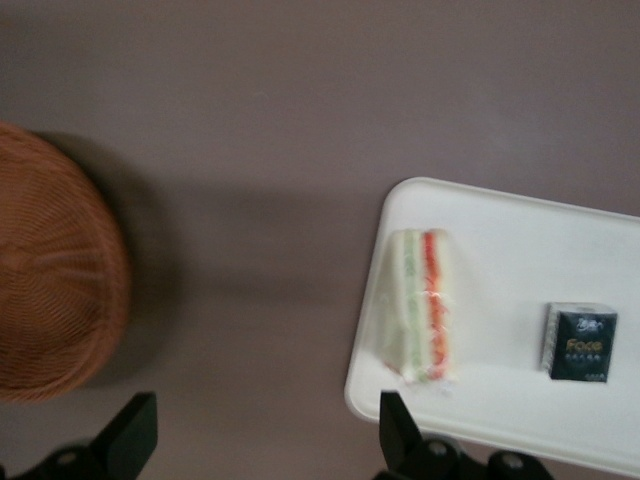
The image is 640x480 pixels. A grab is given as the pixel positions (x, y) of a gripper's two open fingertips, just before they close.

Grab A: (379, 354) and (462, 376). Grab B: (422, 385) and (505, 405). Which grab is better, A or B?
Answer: A

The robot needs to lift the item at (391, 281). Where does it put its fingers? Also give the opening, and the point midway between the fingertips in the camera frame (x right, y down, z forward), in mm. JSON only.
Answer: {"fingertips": [[372, 330], [475, 329]], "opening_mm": 88, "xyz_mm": [88, 74, 339]}

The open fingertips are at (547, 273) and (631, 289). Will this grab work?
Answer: No

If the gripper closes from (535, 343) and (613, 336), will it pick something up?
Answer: Yes

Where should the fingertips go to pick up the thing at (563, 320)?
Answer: [[534, 337], [615, 342]]

